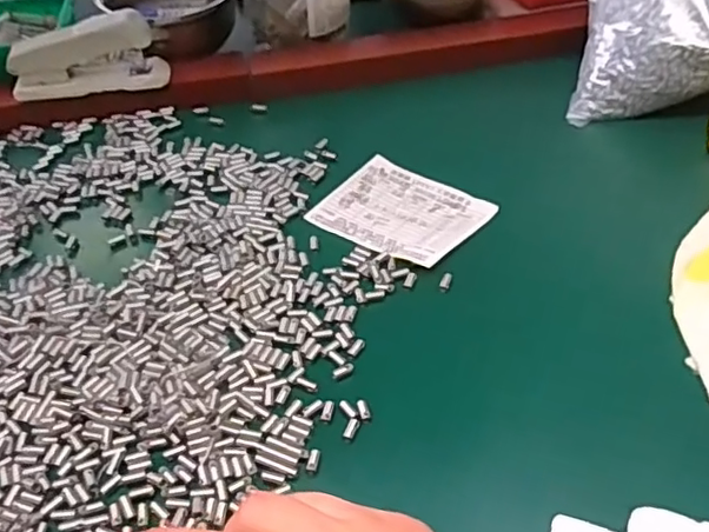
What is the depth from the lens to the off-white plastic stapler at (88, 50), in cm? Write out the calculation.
Edge pixels: (13, 87), (170, 69)
Real span across the line of sight ≈ 13.0 cm
Span in pixels = √((170 − 13)² + (87 − 69)²) = 158 px
Focal length ≈ 690 px
Depth = focal length × real span ÷ span in pixels = 690 × 13.0 ÷ 158 = 56.8 cm
